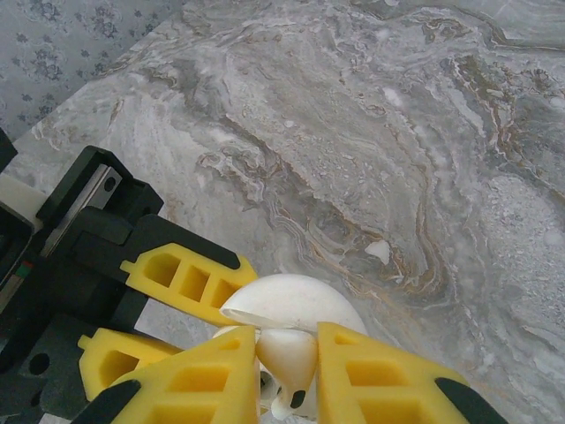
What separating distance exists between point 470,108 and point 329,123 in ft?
0.46

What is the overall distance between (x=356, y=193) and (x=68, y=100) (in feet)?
1.57

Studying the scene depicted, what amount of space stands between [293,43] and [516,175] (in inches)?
12.45

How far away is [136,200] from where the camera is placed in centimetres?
14.8

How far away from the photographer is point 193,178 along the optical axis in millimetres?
378

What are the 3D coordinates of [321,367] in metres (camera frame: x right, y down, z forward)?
(0.008, 0.031, 0.069)

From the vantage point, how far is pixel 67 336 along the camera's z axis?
107 millimetres

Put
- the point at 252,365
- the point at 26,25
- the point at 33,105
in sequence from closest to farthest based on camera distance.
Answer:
the point at 252,365
the point at 26,25
the point at 33,105

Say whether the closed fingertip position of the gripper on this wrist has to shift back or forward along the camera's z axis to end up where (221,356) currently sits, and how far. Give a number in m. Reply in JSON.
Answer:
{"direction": "back", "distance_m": 0.020}

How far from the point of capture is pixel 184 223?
13.76 inches

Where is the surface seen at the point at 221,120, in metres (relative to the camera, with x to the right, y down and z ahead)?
(-0.075, -0.111, 0.416)

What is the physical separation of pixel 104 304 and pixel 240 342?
0.239 feet

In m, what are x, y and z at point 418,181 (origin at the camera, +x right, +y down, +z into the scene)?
(0.121, -0.028, 0.309)

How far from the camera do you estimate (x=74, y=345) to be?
10.6cm

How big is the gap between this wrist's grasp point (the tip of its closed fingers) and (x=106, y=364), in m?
0.06

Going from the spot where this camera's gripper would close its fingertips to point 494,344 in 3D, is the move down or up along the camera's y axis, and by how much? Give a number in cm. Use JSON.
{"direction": "down", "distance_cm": 5.4}

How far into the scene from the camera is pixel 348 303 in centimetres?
10.6

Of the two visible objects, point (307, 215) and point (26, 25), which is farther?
point (26, 25)

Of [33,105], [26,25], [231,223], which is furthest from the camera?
[33,105]

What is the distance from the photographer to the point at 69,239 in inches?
4.59

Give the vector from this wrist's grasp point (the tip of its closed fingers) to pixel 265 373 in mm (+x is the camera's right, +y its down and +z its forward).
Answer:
(-7, 13, 10)

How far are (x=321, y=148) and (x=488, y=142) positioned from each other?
154 mm

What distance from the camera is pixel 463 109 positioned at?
33.6 centimetres

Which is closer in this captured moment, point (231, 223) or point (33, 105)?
point (231, 223)

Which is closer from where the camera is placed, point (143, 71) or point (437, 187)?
point (437, 187)

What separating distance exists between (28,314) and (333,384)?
0.10 m

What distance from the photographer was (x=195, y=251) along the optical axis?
12.2 centimetres
